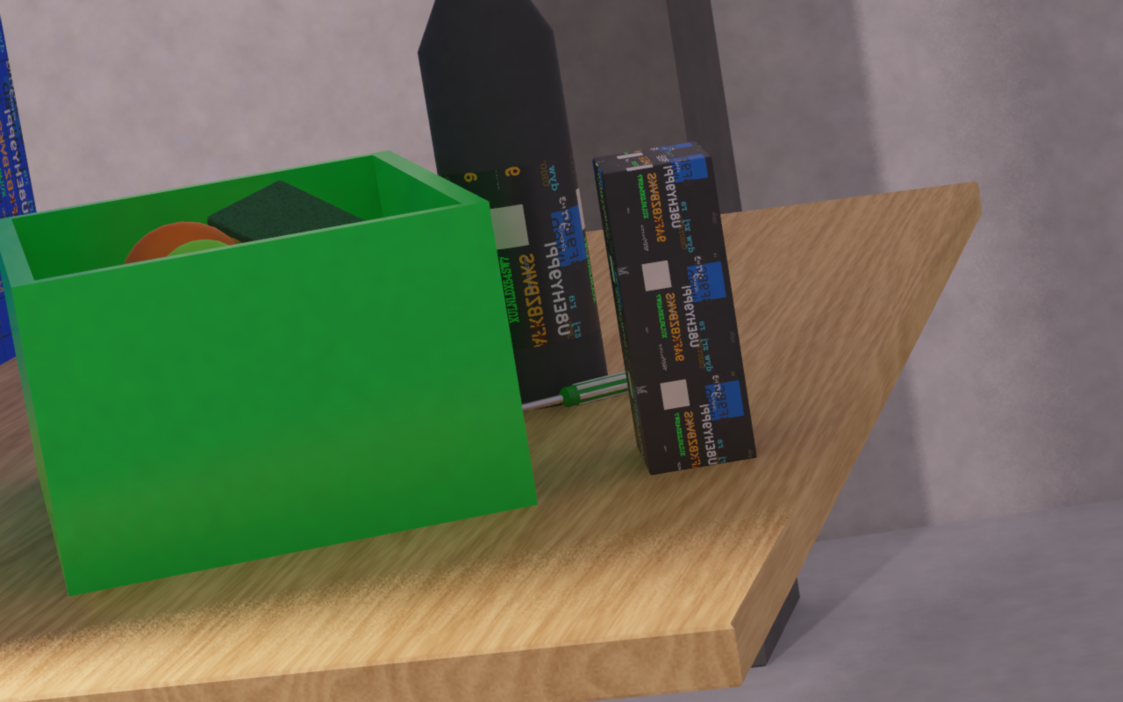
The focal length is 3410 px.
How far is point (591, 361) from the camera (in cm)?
217.8
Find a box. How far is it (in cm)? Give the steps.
Location: (675, 307)
Edges: (650, 148), (700, 466)
Size in pixels = √((700 - 650)² + (466 - 148)²) = 322 px
True size ≈ 18.4 cm
Depth = focal length · true size / size in pixels = 3410 · 18.4 / 322 = 194.9 cm
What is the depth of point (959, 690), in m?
4.58
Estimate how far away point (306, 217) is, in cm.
207.8
